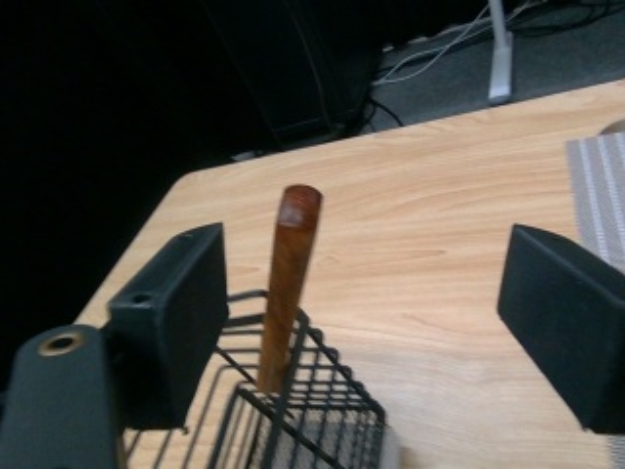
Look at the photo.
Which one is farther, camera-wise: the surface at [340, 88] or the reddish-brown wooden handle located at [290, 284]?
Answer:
The surface at [340, 88]
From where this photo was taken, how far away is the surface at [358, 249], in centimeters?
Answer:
37.5 cm
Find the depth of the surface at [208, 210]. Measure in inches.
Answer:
21.6 in
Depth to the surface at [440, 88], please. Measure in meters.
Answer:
1.653 m
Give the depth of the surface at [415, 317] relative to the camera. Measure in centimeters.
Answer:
30.1 cm
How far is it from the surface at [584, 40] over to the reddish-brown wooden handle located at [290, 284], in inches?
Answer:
71.3 in
